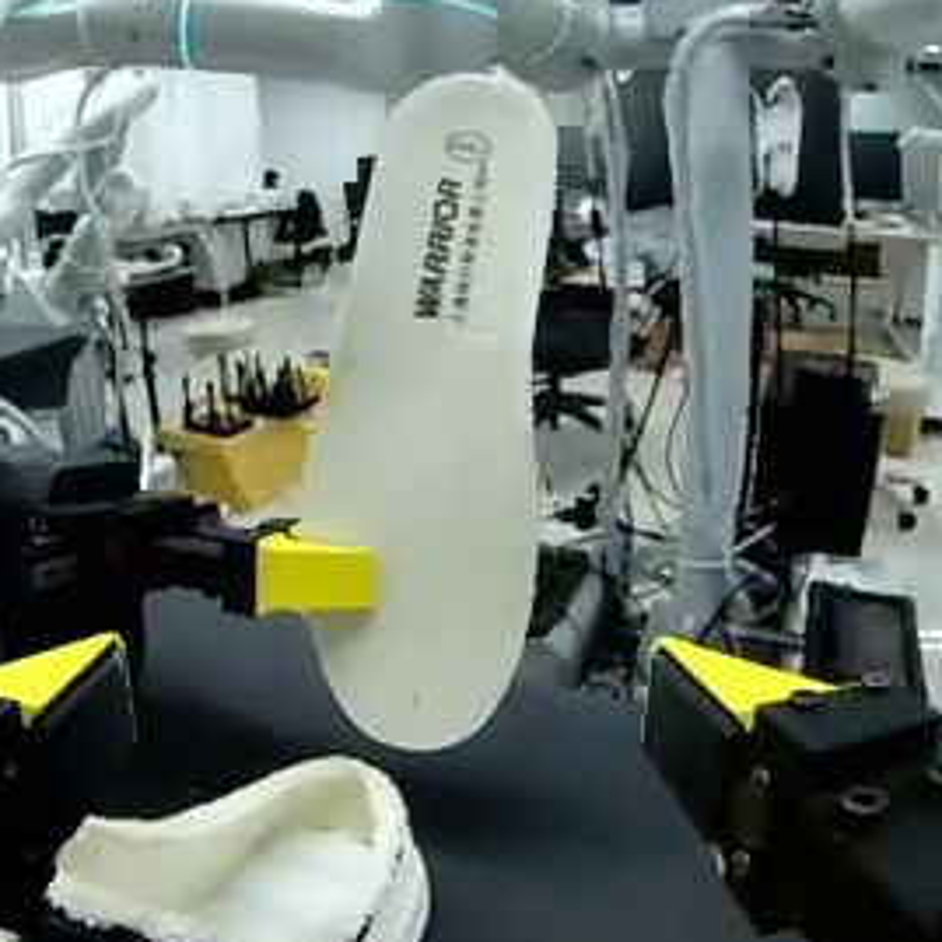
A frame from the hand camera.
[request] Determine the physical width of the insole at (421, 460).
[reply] 72 millimetres
